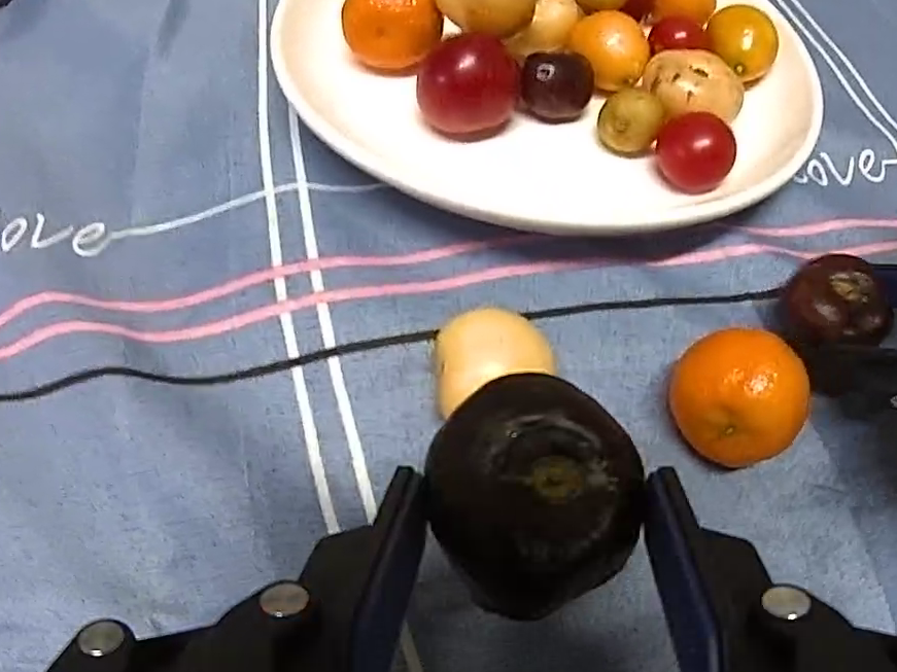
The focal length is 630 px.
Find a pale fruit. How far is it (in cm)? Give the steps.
Location: (489, 342)
Opposite edges: (436, 372), (538, 331)
Size in pixels = √((538 − 436)² + (372 − 331)²) = 110 px
Physical size ≈ 3.2 cm
Distance = focal length × physical size ÷ size in pixels = 630 × 3.2 ÷ 110 = 18.3 cm
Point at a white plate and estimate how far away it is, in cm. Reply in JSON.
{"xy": [546, 179], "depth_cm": 24.4}
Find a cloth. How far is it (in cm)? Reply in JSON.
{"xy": [111, 193], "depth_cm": 21.9}
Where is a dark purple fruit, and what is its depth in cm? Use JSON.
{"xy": [832, 301], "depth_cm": 19.9}
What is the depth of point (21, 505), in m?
0.154
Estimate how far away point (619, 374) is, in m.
0.213
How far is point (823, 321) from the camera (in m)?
0.199
